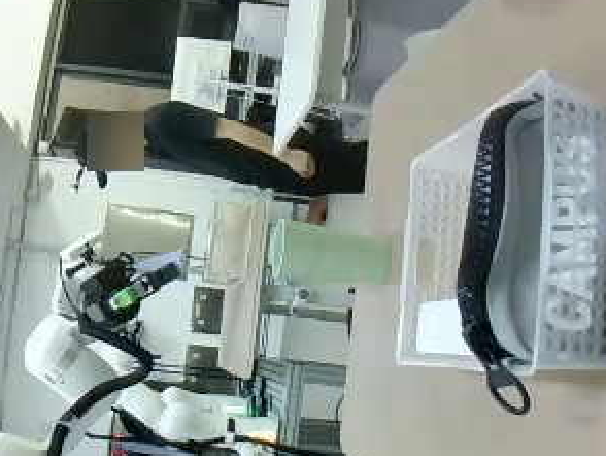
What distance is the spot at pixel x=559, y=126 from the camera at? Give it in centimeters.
56.4
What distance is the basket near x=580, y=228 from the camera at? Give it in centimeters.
56.4
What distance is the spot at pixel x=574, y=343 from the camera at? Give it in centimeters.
56.8
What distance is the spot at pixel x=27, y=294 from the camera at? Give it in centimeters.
625.9
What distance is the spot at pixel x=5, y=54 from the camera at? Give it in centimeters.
556.5
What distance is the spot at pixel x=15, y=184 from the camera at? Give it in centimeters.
645.8
